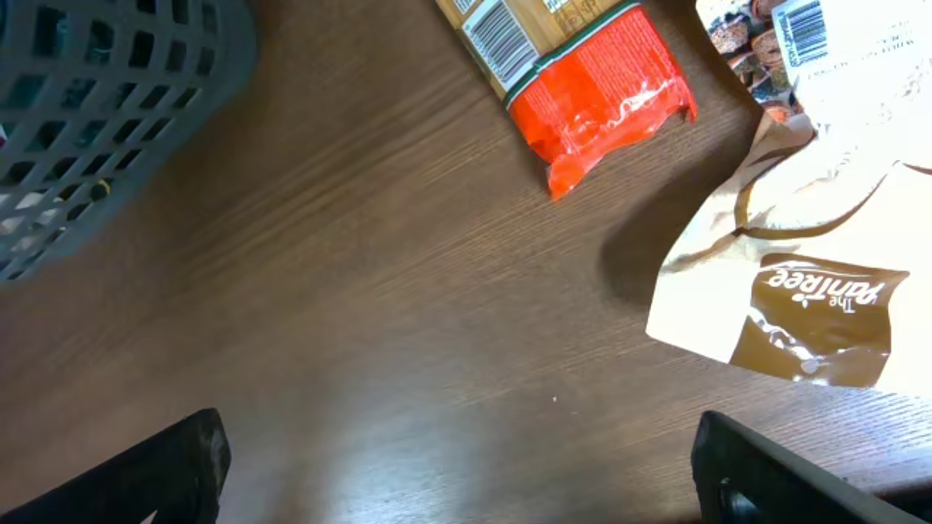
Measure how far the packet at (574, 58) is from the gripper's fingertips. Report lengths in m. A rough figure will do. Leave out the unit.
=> 0.21
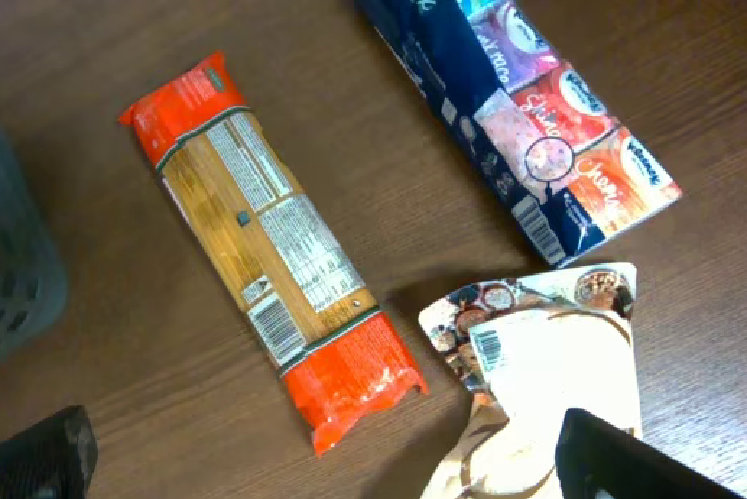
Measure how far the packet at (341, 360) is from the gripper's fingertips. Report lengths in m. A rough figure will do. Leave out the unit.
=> 0.21
